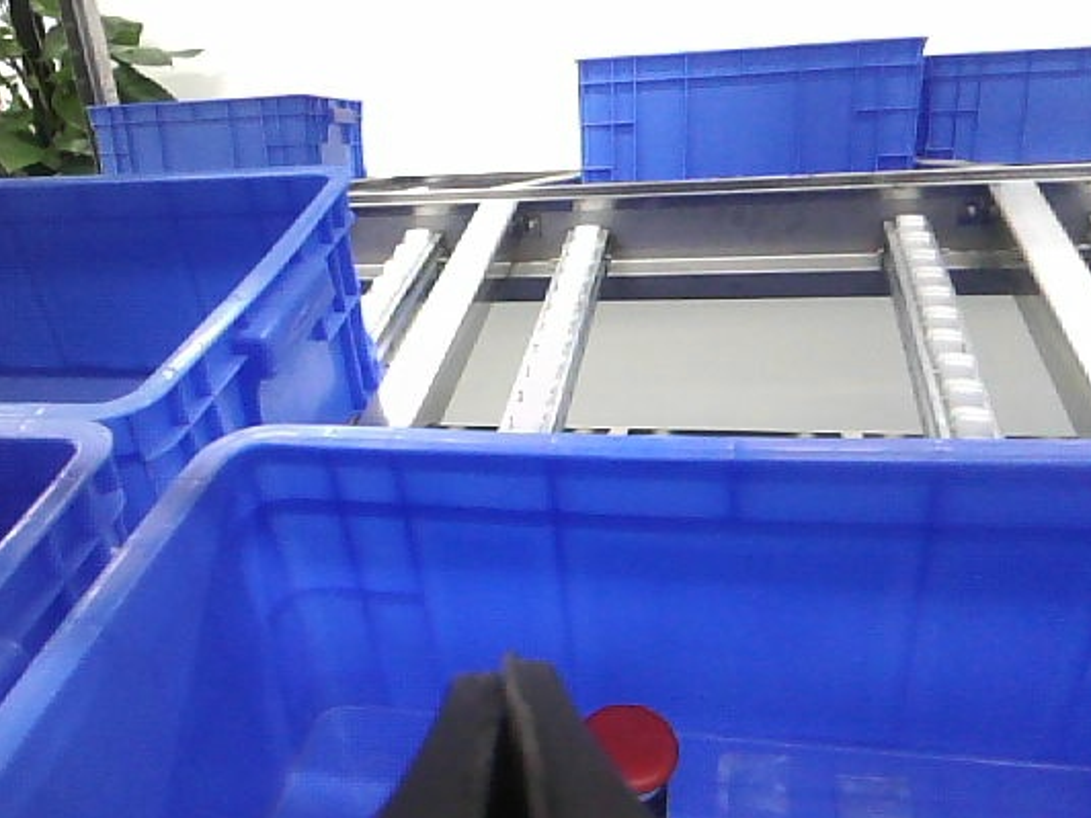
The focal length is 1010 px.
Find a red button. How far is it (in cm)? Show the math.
Location: (638, 739)
Edge pixels: (613, 706), (667, 780)
Apparent span = sqrt((667 - 613)^2 + (780 - 706)^2) = 92 px
Actual span ≈ 3.4 cm
Distance from the camera = focal length * actual span / apparent span = 1010 * 3.4 / 92 = 37.3 cm
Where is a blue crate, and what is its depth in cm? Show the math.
Location: (811, 107)
Edge pixels: (580, 118), (916, 103)
Apparent span = sqrt((916 - 580)^2 + (118 - 103)^2) = 336 px
Actual span ≈ 42.9 cm
Distance from the camera = focal length * actual span / apparent span = 1010 * 42.9 / 336 = 129.0 cm
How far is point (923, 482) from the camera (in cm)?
36.5
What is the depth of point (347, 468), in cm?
41.6
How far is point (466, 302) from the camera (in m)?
0.863
